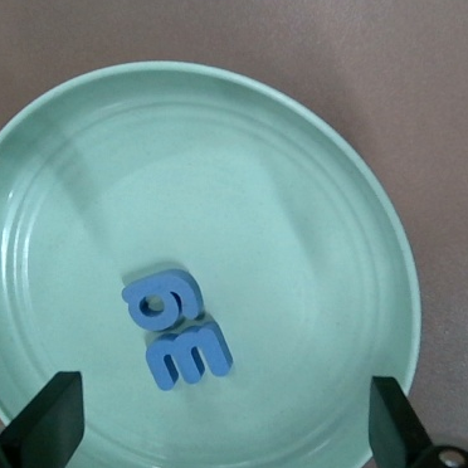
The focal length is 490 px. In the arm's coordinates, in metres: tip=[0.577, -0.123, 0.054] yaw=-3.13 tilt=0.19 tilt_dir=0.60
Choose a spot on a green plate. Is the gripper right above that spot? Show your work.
Green plate: pixel (27, 160)
Going straight down, the gripper lands at: (254, 330)
Error right in the picture ≈ -0.095 m
Error up in the picture ≈ 0.078 m
Picture right, in the arm's axes = (cos(yaw), sin(yaw)) = (cos(-3.13), sin(-3.13)) = (-1.000, -0.012)
Picture up, in the arm's axes = (-sin(yaw), cos(yaw)) = (0.012, -1.000)
Move = error right · picture right + error up · picture up = -0.095 · (-1.000, -0.012) + 0.078 · (0.012, -1.000) = (0.096, -0.077) m
Goal = tip + move = (0.577, -0.123) + (0.096, -0.077) = (0.673, -0.200) m
Length of the move = √(0.096² + (-0.077)²) = 0.123 m
Lined up (within 0.02 m)? 0.123 ≥ 0.02, so no
